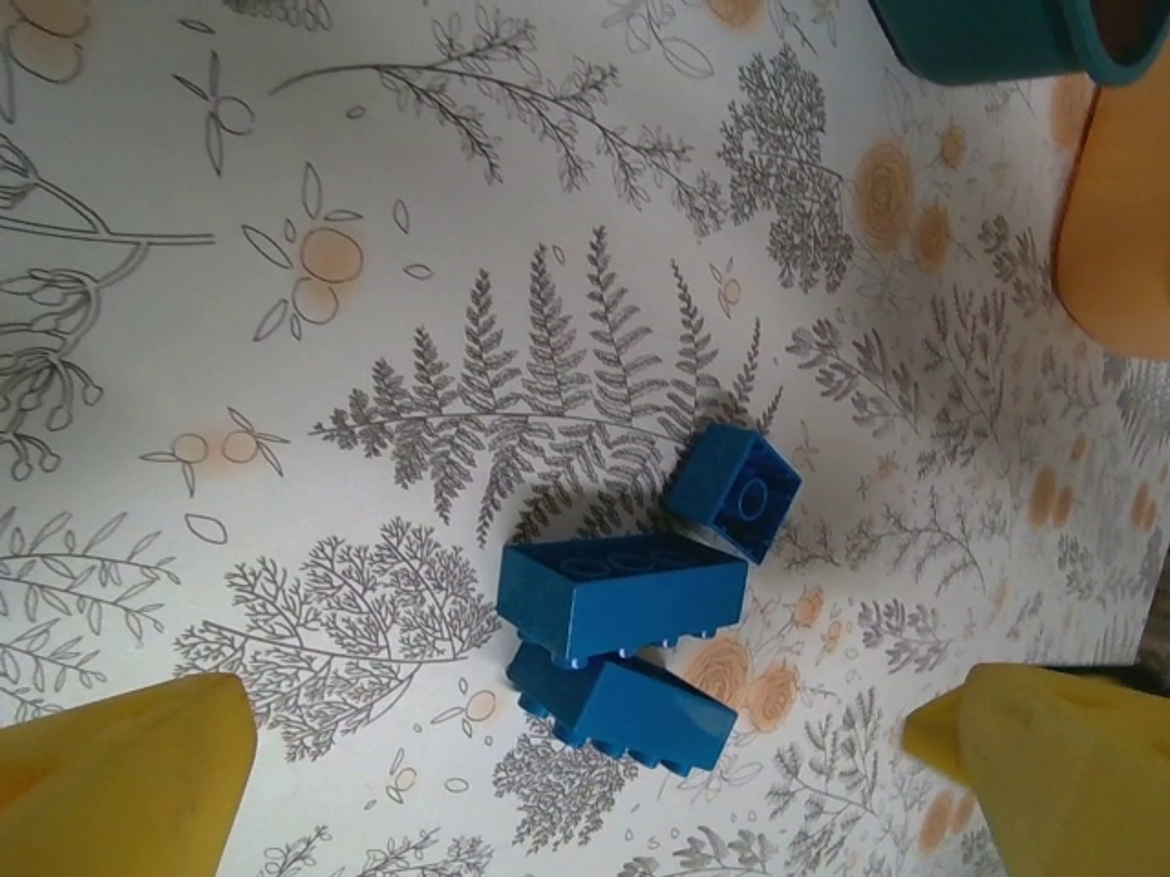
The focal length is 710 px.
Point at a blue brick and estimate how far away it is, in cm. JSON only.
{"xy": [582, 598], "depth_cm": 16.6}
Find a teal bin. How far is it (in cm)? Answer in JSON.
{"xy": [953, 41], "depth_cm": 23.2}
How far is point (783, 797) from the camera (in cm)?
30.1
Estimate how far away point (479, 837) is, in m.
0.20
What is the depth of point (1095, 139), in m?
0.36
